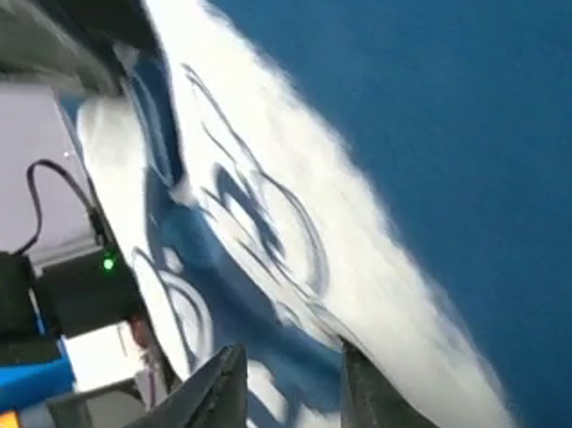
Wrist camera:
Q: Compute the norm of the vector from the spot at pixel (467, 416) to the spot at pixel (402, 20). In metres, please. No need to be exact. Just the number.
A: 0.06
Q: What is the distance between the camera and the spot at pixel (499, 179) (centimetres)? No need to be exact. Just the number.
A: 9
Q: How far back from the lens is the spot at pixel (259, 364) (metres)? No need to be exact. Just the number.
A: 0.17
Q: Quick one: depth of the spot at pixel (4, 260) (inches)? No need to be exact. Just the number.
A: 21
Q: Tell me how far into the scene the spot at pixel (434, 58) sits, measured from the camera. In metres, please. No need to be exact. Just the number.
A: 0.09
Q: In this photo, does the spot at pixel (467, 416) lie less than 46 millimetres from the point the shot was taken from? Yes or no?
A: no
